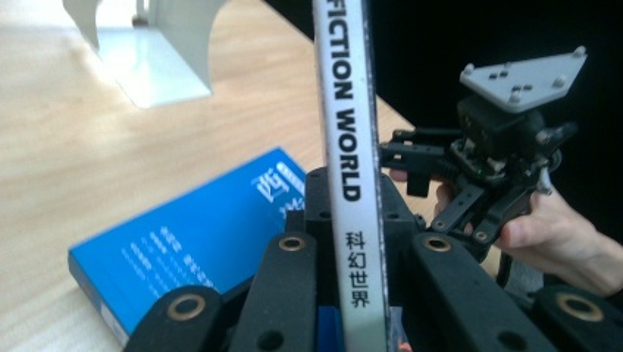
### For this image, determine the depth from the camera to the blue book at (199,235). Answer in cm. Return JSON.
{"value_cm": 20.9}

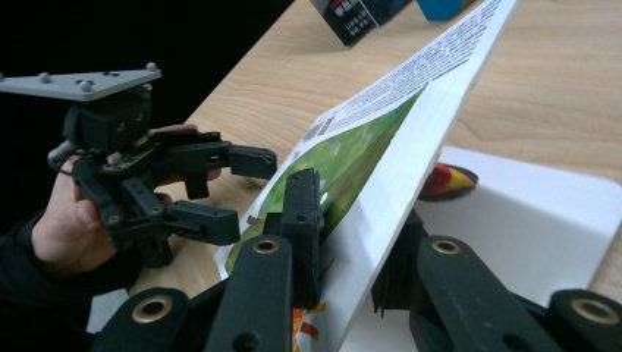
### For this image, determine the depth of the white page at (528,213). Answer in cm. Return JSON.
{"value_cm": 13.4}

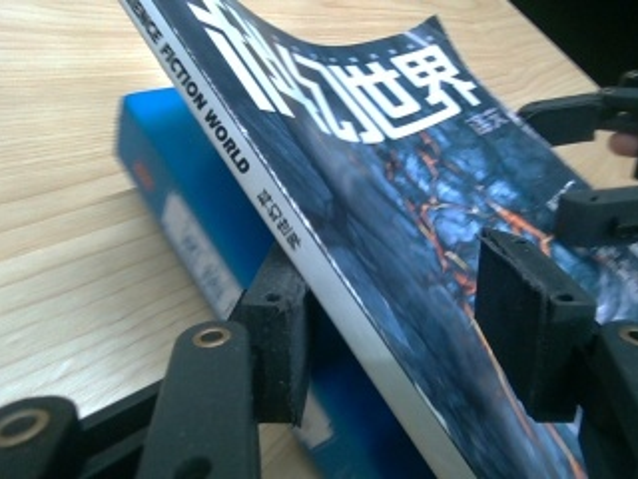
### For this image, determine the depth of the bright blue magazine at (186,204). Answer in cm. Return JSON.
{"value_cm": 13.3}

